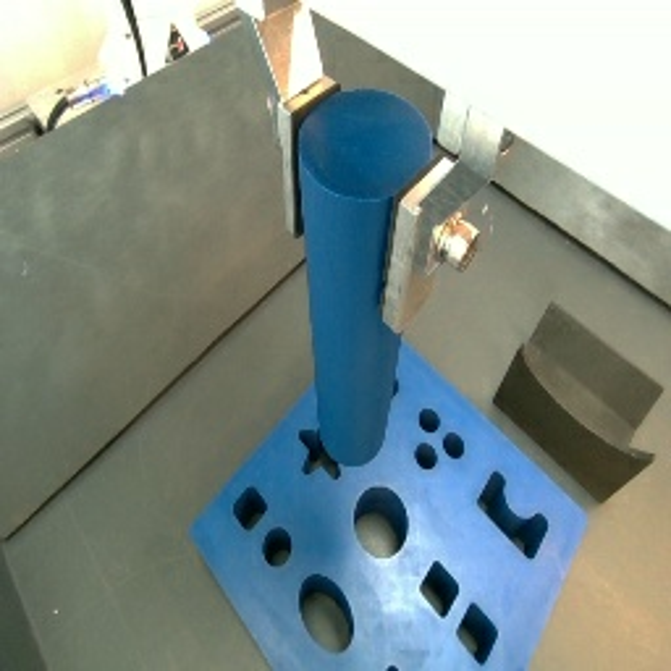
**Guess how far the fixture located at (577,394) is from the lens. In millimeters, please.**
437 mm

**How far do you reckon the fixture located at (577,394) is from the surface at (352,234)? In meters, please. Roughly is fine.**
0.42 m

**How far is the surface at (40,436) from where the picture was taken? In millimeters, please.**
375 mm

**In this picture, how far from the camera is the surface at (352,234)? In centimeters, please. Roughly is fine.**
12 cm

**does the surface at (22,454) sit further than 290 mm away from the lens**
Yes

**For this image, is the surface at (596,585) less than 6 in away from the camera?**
No

